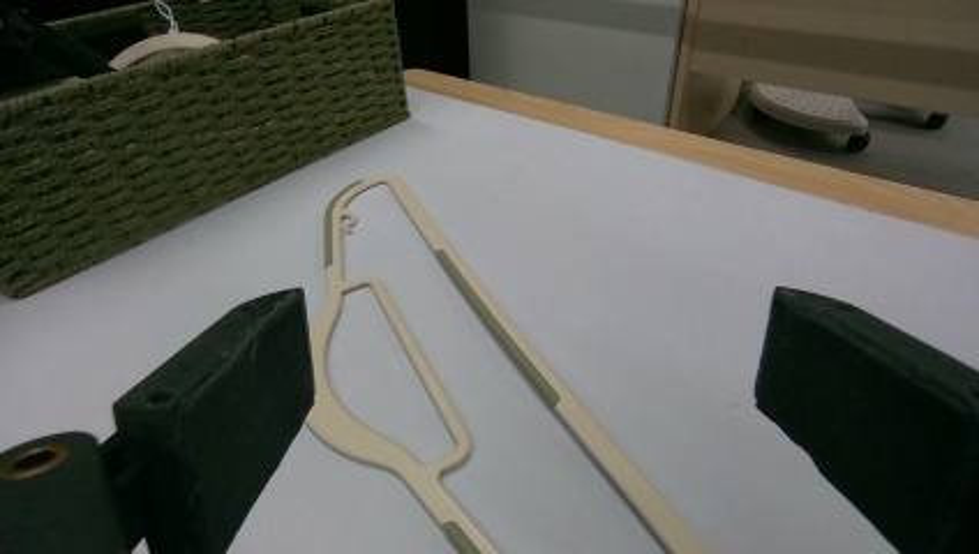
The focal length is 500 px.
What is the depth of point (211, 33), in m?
0.594
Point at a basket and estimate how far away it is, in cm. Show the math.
Position in the image: (208, 128)
Endpoints: (155, 60), (221, 202)
Apparent size = √((221 − 155)² + (202 − 60)²) = 157 px
True size ≈ 11.5 cm
Depth = focal length × true size ÷ apparent size = 500 × 11.5 ÷ 157 = 36.6 cm
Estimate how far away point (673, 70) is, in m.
1.413
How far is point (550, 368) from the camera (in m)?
0.272
